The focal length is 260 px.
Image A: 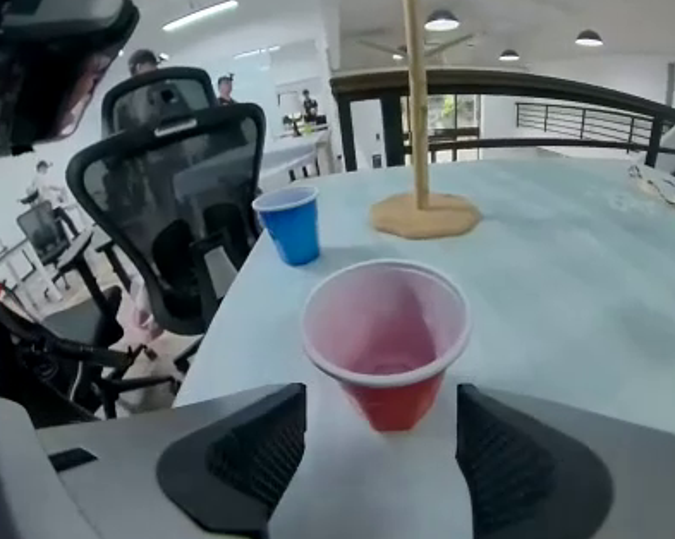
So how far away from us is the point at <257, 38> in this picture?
~142.7 inches
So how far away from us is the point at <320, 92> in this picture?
~171.3 inches
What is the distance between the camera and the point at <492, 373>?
~5.9 inches
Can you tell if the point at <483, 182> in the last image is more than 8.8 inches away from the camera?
yes
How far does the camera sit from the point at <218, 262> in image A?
~31.3 inches
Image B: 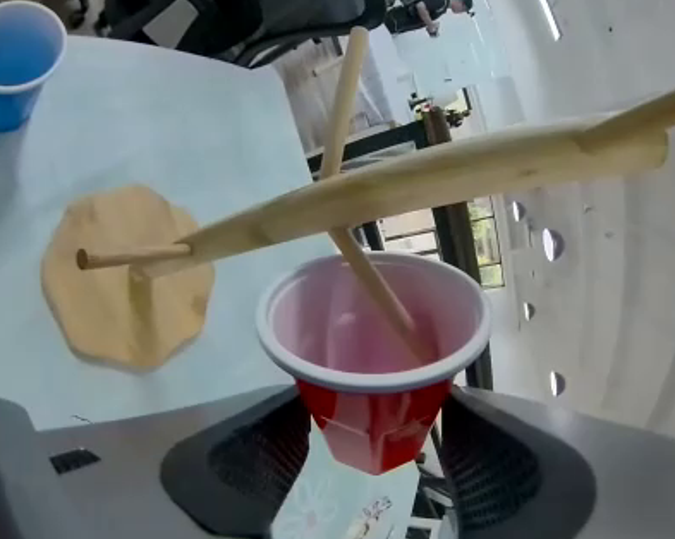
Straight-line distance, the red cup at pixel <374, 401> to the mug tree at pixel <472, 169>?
~3.0 inches
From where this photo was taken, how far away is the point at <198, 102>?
~11.2 inches
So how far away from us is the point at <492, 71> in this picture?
~127.1 inches
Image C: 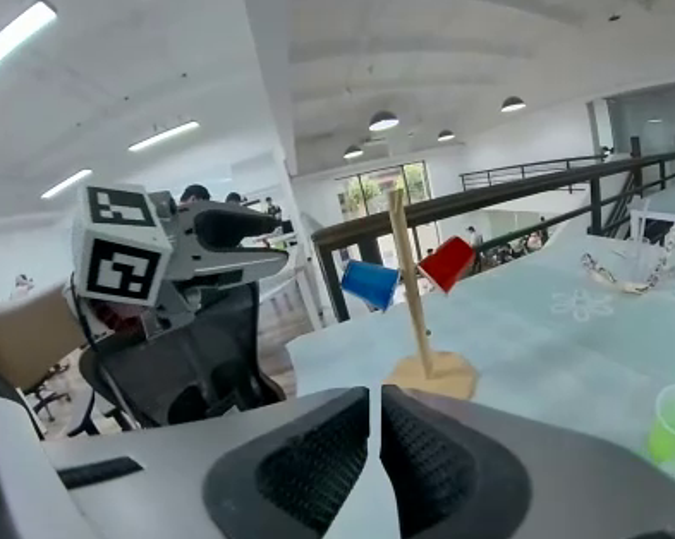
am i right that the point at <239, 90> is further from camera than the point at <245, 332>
yes
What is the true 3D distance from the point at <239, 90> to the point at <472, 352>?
~189.5 inches
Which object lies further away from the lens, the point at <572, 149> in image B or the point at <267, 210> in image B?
the point at <267, 210> in image B
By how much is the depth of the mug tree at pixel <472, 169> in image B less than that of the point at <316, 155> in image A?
56.2 inches
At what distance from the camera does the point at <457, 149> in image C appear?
~259.6 inches
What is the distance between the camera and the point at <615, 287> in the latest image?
~17.1 inches
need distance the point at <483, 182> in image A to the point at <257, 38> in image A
~209.7 inches
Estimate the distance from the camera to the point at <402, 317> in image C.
~27.2 inches
